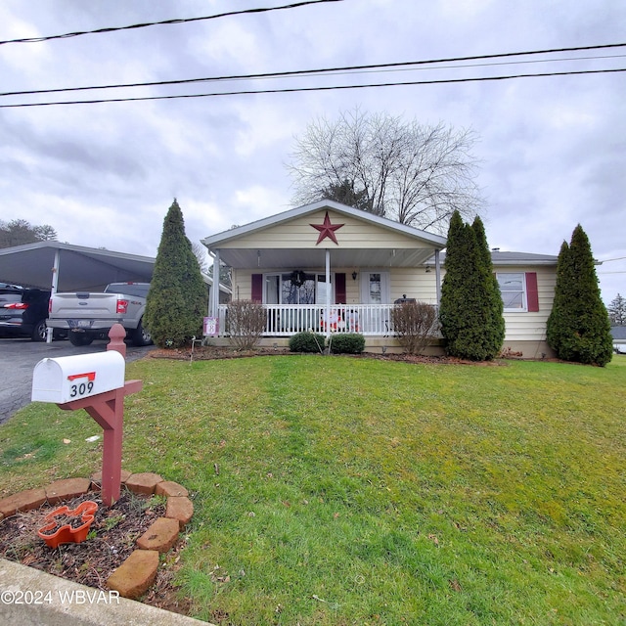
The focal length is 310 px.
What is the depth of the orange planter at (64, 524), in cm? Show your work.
Edges: (37, 531), (94, 519)
Actual size: about 33.2 cm
Apparent size = sqrt((94 - 37)^2 + (531 - 519)^2) = 58 px
Depth = focal length * actual size / apparent size = 310 * 33.2 / 58 = 177.4 cm
